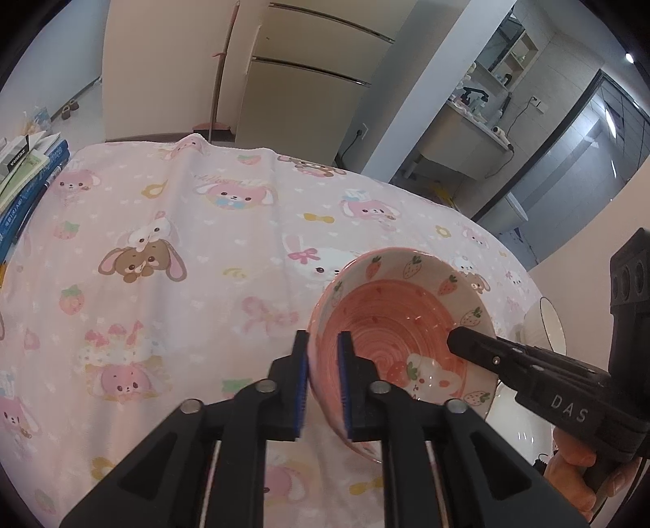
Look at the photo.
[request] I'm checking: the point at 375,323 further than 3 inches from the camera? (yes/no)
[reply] Yes.
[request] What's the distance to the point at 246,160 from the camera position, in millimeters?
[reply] 280
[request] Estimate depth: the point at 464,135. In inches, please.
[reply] 47.7
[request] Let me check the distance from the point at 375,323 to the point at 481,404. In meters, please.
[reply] 0.090
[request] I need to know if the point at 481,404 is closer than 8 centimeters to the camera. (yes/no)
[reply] No.
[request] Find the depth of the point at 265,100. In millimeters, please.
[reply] 827
